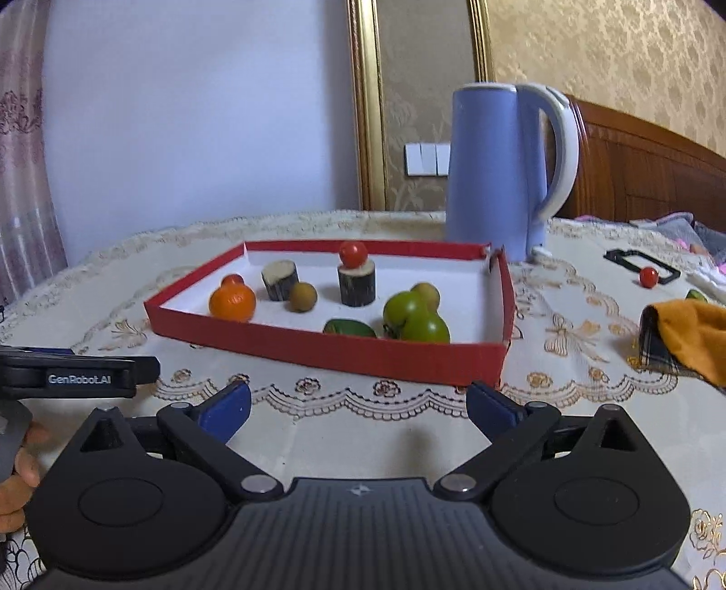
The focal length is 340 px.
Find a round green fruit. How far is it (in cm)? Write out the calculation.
Pixel: (429, 293)
Edges: (418, 283), (438, 305)
Apparent size = sqrt((438 - 418)**2 + (305 - 283)**2) = 30 px
Actual size ~ 2.6 cm
Depth = focal length * actual size / apparent size = 340 * 2.6 / 30 = 29.5 cm
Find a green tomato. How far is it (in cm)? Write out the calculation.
Pixel: (424, 326)
Edges: (404, 325), (447, 327)
Apparent size = sqrt((447 - 404)**2 + (327 - 325)**2) = 43 px
Actual size ~ 3.0 cm
Depth = focal length * actual size / apparent size = 340 * 3.0 / 43 = 23.7 cm
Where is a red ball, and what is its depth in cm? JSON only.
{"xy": [649, 275], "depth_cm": 30.6}
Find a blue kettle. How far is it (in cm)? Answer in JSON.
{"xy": [500, 199], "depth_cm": 38.0}
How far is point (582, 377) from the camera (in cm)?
20.0
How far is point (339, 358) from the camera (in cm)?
22.7
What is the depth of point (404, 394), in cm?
21.1
